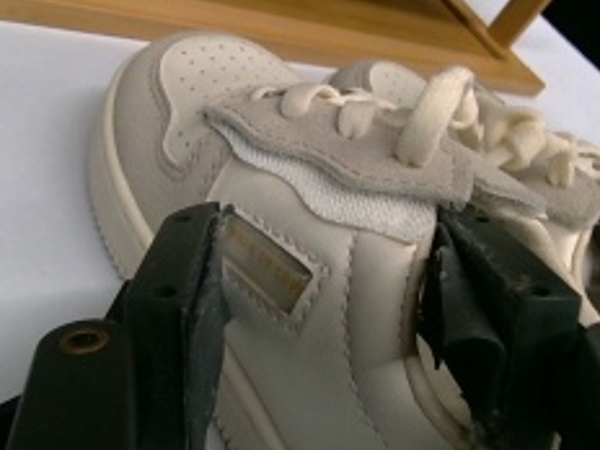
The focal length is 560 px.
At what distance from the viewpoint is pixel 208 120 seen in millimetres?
117

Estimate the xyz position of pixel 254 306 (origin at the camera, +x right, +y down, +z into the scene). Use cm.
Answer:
(-0.8, 1.4, 9.6)

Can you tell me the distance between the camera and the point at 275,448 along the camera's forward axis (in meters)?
0.095

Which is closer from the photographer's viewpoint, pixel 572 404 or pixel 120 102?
pixel 572 404

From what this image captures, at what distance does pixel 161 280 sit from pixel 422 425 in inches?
1.66

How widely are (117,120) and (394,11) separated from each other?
0.802ft

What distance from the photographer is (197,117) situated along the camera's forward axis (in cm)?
12.5

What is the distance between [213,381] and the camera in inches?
3.47

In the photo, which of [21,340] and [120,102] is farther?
[120,102]

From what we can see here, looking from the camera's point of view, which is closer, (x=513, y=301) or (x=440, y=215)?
(x=513, y=301)

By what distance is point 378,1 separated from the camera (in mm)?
336

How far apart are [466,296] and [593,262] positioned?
0.082m

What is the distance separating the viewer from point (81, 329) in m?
0.067

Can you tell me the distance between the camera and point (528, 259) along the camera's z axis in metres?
0.081

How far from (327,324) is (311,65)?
0.626 ft

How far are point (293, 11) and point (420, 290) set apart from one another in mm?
218

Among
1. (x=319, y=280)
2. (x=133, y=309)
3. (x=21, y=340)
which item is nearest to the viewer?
(x=133, y=309)

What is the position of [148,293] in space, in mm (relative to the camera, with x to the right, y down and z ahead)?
(-19, 9, 70)

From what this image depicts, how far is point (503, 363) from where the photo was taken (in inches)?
2.88

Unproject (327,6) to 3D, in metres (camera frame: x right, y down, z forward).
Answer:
(0.014, -0.116, 0.297)

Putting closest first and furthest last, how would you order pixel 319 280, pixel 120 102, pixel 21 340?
pixel 319 280 → pixel 21 340 → pixel 120 102

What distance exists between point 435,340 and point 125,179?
0.081 metres

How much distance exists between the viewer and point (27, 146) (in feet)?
0.494
